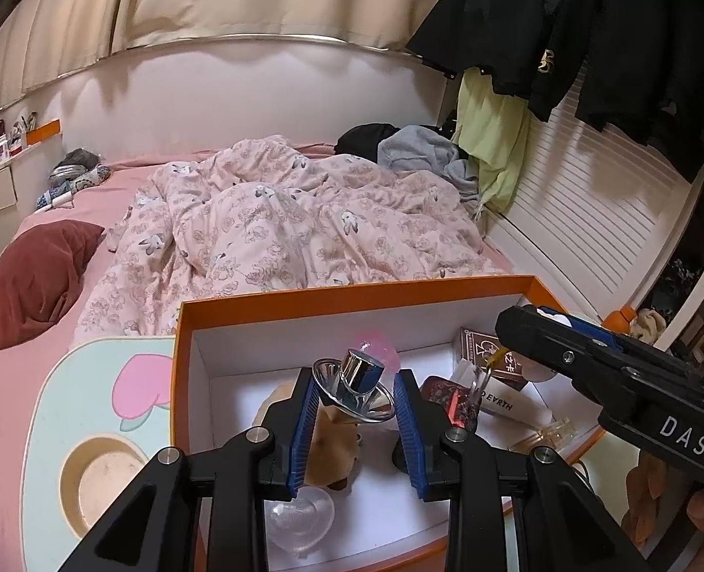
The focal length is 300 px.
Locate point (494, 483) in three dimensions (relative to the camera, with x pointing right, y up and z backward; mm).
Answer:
(34, -46, -54)

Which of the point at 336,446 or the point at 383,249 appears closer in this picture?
the point at 336,446

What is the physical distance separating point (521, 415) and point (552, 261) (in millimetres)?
798

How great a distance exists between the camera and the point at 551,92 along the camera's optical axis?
0.52 meters

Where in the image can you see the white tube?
(506, 406)

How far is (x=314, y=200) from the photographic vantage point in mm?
714

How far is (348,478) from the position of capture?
0.444ft

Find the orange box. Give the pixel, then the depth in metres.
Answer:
[355, 291], 0.162 metres

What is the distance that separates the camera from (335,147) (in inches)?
47.01

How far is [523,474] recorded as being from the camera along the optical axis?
0.193 feet

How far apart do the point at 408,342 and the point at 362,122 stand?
4.251 ft

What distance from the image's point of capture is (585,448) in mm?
100

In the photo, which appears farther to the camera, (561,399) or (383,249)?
(383,249)

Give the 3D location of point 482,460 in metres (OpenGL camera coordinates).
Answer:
(0.034, -0.045, -0.063)

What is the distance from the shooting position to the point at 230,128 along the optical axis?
110.4cm

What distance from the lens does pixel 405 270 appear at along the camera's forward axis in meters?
0.63

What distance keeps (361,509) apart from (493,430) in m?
0.10

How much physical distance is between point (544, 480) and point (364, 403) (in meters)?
0.08

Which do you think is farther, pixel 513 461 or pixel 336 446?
pixel 336 446
